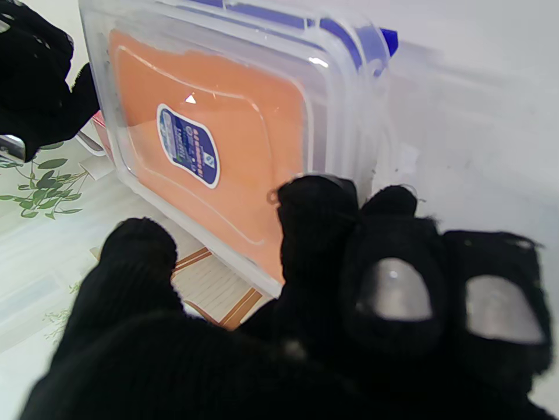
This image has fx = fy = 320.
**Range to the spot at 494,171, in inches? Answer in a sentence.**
In this image, the depth of the spot at 494,171 is roughly 6.4in.

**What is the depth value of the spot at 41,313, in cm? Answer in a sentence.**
Measured from the camera, the spot at 41,313 is 61.1cm away.

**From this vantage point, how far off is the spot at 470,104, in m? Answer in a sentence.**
The spot at 470,104 is at a depth of 0.151m.

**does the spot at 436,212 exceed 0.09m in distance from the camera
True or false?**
true

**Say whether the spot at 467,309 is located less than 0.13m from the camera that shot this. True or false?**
true

